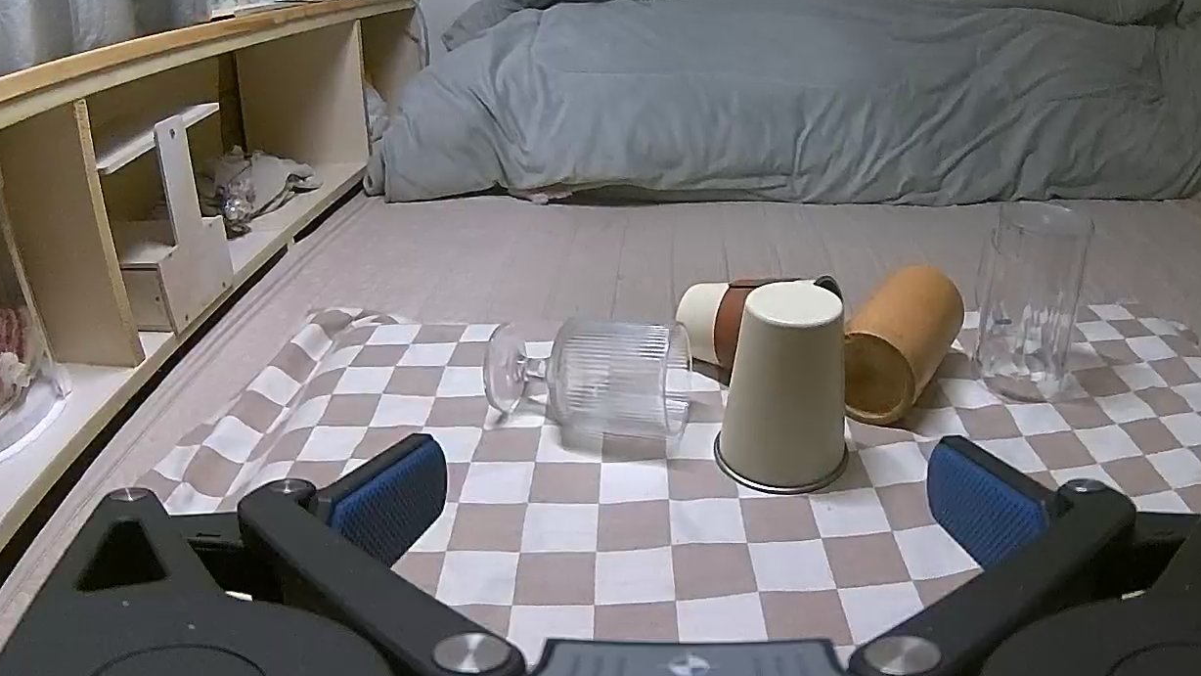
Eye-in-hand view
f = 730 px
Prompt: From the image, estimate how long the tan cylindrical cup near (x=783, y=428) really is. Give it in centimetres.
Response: It's about 12.0 centimetres long.

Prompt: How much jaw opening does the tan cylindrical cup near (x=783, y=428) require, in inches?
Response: My estimate is 2.5 inches.

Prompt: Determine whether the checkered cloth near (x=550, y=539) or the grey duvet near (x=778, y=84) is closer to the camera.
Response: That's the checkered cloth.

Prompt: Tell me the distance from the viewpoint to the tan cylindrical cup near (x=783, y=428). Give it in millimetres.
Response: That's 395 millimetres.

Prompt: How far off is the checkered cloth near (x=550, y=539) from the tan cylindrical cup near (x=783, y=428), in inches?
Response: The distance is about 5.5 inches.

